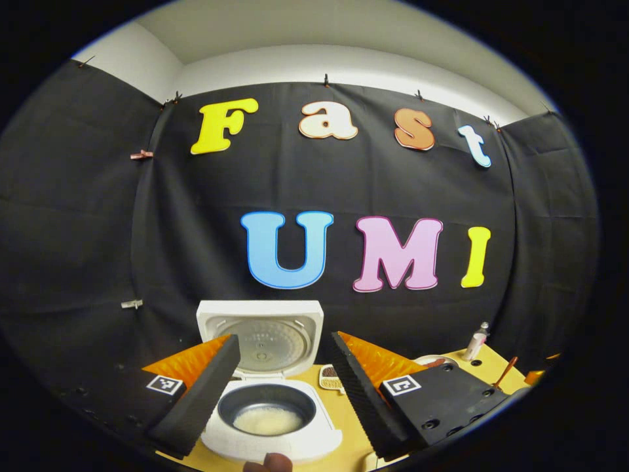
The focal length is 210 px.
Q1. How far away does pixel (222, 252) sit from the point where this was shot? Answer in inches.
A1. Approx. 28.8 inches

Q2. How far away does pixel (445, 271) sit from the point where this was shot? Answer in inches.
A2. Approx. 28.0 inches

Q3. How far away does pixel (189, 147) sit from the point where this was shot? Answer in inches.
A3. Approx. 28.3 inches

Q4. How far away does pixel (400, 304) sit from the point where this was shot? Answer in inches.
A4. Approx. 28.7 inches

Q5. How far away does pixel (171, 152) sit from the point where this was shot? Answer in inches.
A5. Approx. 27.5 inches

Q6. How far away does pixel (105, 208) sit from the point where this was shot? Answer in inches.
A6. Approx. 18.7 inches

